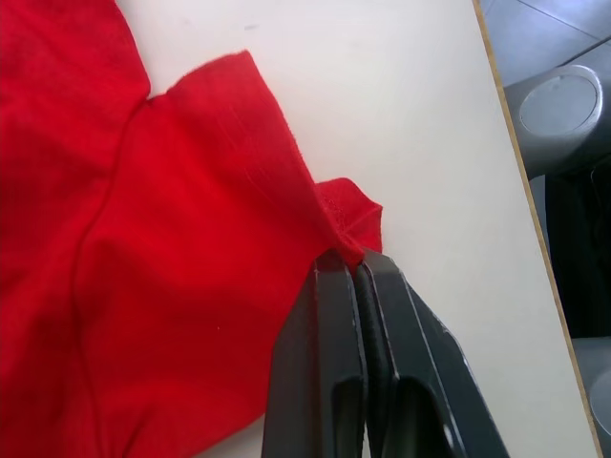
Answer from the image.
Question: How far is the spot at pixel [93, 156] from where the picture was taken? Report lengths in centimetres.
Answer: The estimated depth of the spot at pixel [93, 156] from the camera is 14.3 cm.

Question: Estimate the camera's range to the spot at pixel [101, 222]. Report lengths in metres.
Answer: The camera sees the spot at pixel [101, 222] at a depth of 0.132 m.

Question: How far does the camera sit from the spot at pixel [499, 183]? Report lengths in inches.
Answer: Looking through the camera, the spot at pixel [499, 183] is about 6.6 in away.

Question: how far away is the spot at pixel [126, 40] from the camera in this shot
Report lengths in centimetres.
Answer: The spot at pixel [126, 40] appears at a camera distance of 16.0 cm.

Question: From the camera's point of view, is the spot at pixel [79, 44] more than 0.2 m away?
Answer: no

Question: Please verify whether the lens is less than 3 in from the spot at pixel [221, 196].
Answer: no

